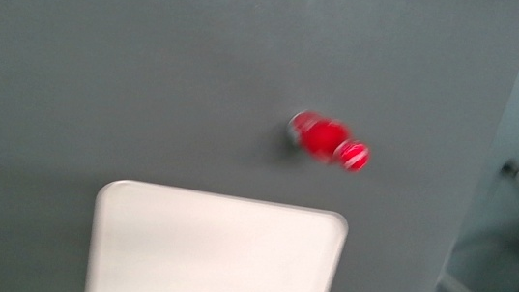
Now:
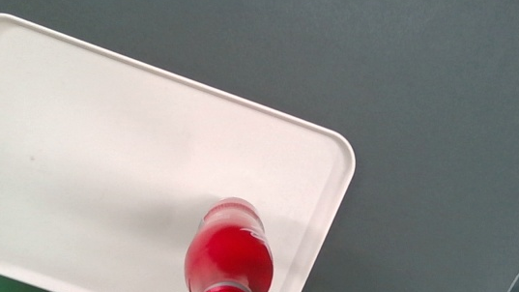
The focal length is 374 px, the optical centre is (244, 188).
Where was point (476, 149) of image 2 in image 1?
[407, 211]
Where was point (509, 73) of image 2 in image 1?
[418, 169]
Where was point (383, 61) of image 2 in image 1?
[349, 173]
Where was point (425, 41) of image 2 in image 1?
[371, 159]
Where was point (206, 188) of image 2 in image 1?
[253, 261]
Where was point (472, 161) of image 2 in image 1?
[405, 218]
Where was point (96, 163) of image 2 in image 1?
[182, 259]
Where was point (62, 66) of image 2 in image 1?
[156, 206]
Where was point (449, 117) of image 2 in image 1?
[390, 197]
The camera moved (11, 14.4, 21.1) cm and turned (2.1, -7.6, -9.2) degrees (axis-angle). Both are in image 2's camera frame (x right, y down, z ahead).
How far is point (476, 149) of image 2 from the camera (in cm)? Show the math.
Match in image 1: (407, 211)
Lens distortion: small
Without the rotation = (407, 211) rotated by (-2.1, 7.6, 9.2) degrees = (463, 259)
Parallax in y = 259 - 149 = 110 px
Pixels from centre = 259 - 188 = 71 px
Depth = (focal length · move down - pixels from centre · move ahead) / parallax = (374 · 14.4 - 71 · 21.1) / 110 = (5385.6 - 1498.1) / 110 = 3887.5 / 110 = 35.3 cm
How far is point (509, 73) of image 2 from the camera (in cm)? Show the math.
Match in image 1: (418, 169)
Lens distortion: small
Without the rotation = (418, 169) rotated by (-2.1, 7.6, 9.2) degrees = (482, 216)
Parallax in y = 216 - 73 = 143 px
Pixels from centre = 216 - 188 = 28 px
Depth = (focal length · move down - pixels from centre · move ahead) / parallax = (374 · 14.4 - 28 · 21.1) / 143 = (5385.6 - 590.8) / 143 = 4794.8 / 143 = 33.5 cm
